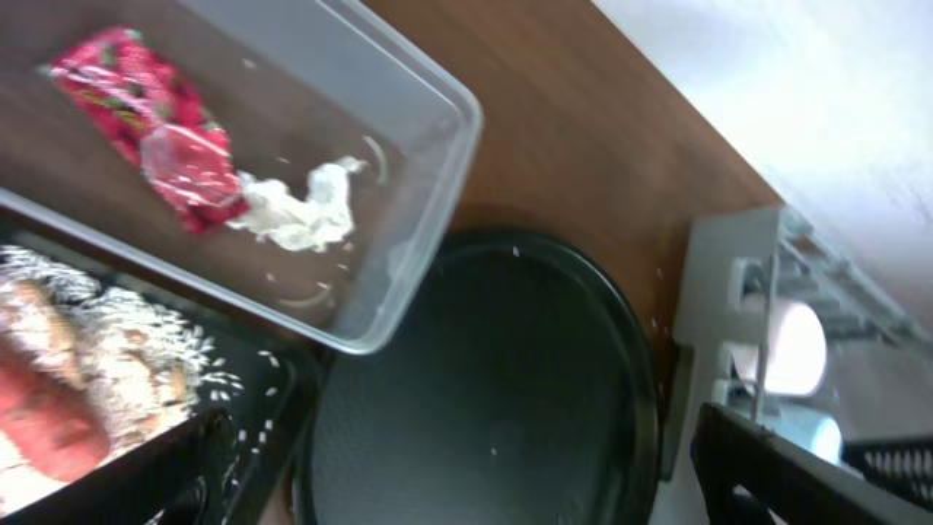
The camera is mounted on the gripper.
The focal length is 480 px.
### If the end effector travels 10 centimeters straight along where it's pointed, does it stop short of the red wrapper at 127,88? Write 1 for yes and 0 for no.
1

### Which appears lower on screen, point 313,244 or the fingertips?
The fingertips.

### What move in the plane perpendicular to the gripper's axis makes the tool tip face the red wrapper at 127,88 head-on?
20.8 centimeters to the left / 4.2 centimeters up.

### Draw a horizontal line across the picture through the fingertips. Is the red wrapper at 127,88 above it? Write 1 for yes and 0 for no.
1.

